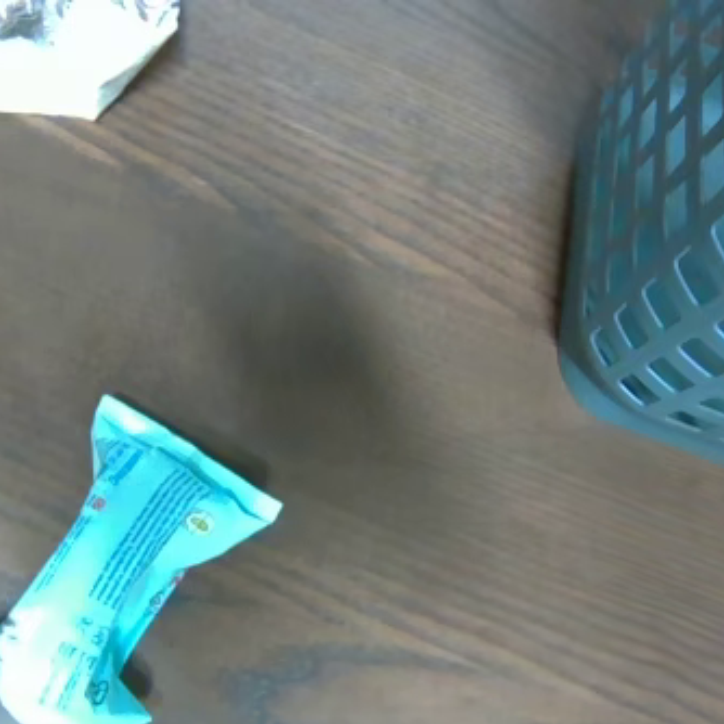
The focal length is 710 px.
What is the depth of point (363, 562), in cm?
31.1
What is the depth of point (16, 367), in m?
0.30
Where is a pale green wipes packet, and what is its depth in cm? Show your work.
Pixel: (172, 508)
Endpoints: (24, 723), (196, 446)
Size in the image = sqrt((196 - 24)^2 + (723 - 446)^2) = 326 px
Real size ≈ 11.3 cm
Distance from the camera = focal length * real size / size in the image = 710 * 11.3 / 326 = 24.6 cm
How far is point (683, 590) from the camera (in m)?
0.34
